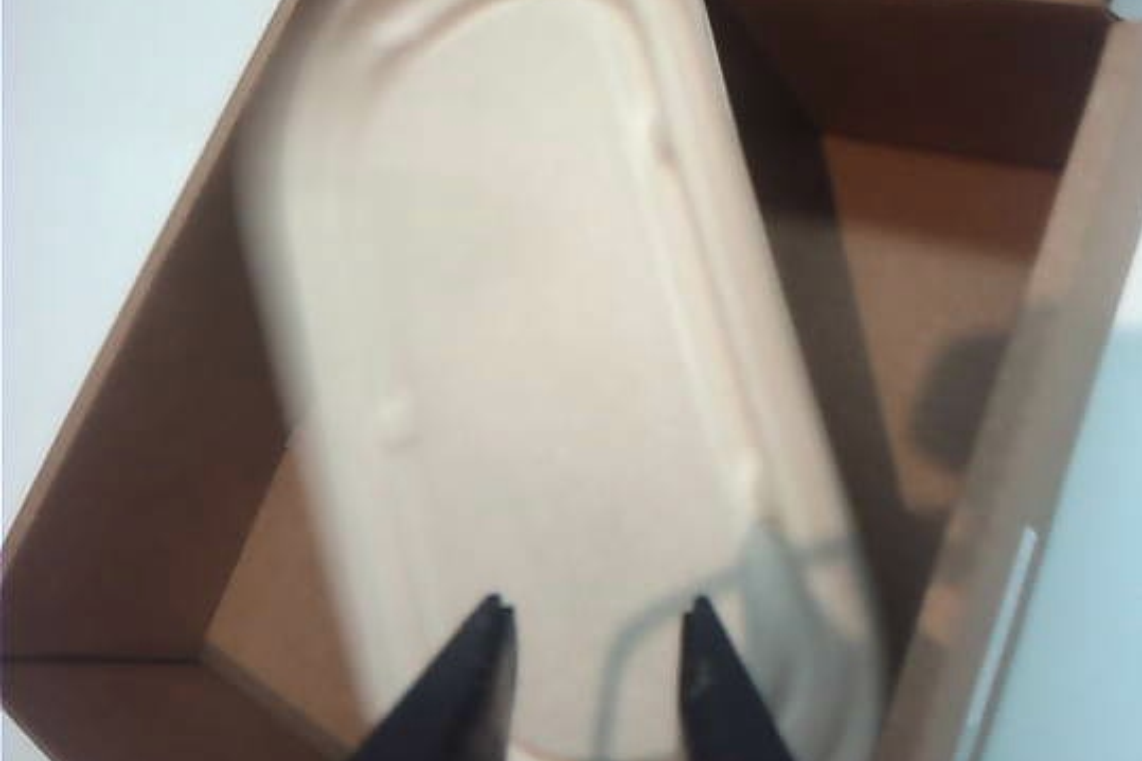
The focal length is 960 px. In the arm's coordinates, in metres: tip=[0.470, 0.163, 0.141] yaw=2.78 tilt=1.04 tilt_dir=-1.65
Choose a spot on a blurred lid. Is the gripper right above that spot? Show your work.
Blurred lid: pixel (530, 344)
Going straight down, the gripper lands at: (831, 663)
Gap right in the image: about -0.060 m
Gap up in the image: about 0.061 m
Image right, in the arm's axes = (cos(yaw), sin(yaw)) = (cos(2.78), sin(2.78)) = (-0.935, 0.354)
Image up, in the arm's axes = (-sin(yaw), cos(yaw)) = (-0.354, -0.935)
Move = gap right * image right + gap up * image up = -0.060 * (-0.935, 0.354) + 0.061 * (-0.354, -0.935) = (0.035, -0.078) m
Goal = tip + move = (0.470, 0.163) + (0.035, -0.078) = (0.505, 0.085) m
Distance to move = sqrt(0.035^2 + (-0.078)^2) = 0.085 m
Lined up (within 0.02 m)? 0.085 >= 0.02, so no
